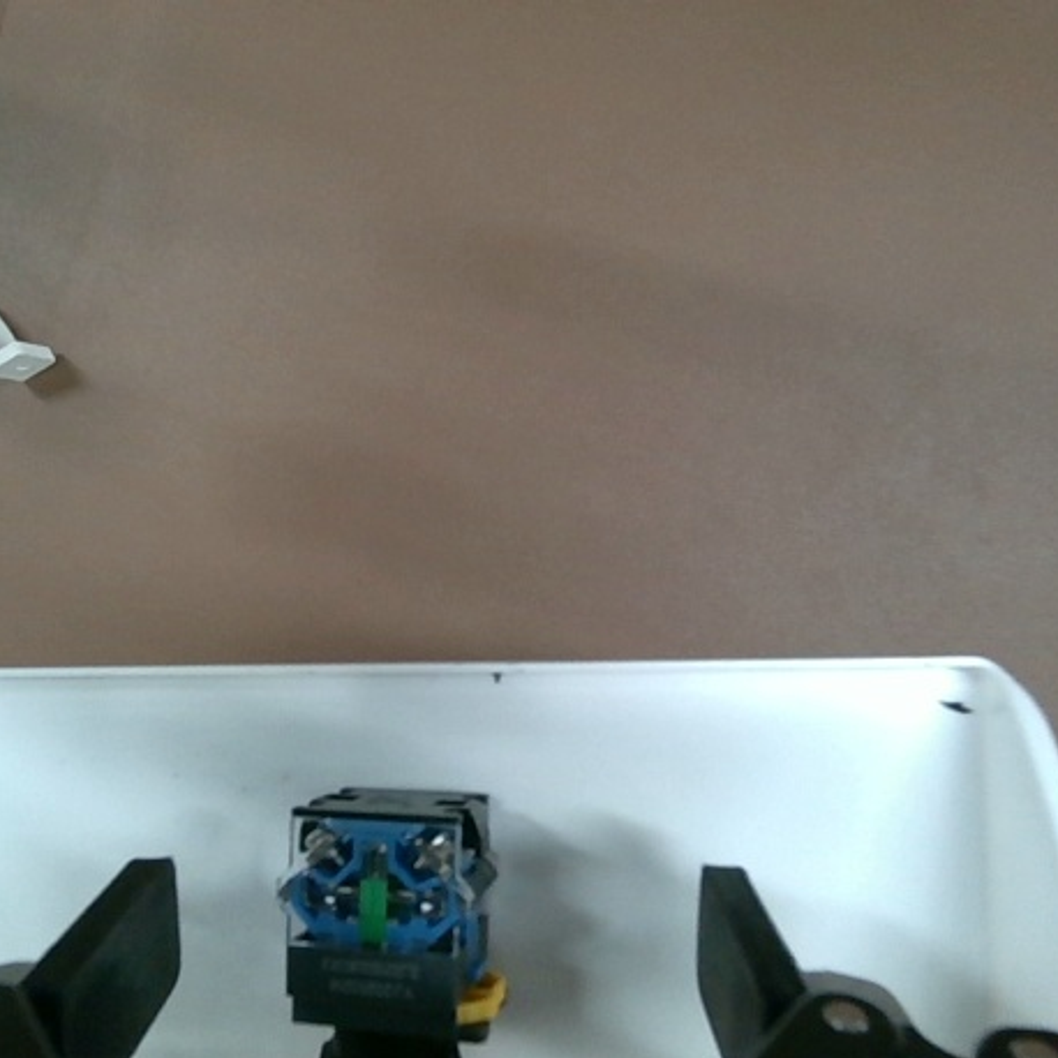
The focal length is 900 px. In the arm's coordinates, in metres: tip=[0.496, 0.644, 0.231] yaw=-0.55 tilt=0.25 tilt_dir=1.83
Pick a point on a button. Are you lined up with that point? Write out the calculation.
Button: at (384, 922)
Where the gripper would land: (453, 873)
Error right in the image ≈ -0.012 m
Error up in the image ≈ -0.009 m
Image right, in the arm's axes = (cos(yaw), sin(yaw)) = (cos(-0.55), sin(-0.55)) = (0.853, -0.523)
Image up, in the arm's axes = (-sin(yaw), cos(yaw)) = (0.523, 0.853)
Move = error right * image right + error up * image up = -0.012 * (0.853, -0.523) + (-0.009) * (0.523, 0.853) = (-0.015, -0.001) m
Goal = tip + move = (0.496, 0.644) + (-0.015, -0.001) = (0.481, 0.643) m
Length of the move = sqrt((-0.015)^2 + (-0.001)^2) = 0.015 m
Lined up (within 0.02 m)? 0.015 < 0.02, so yes
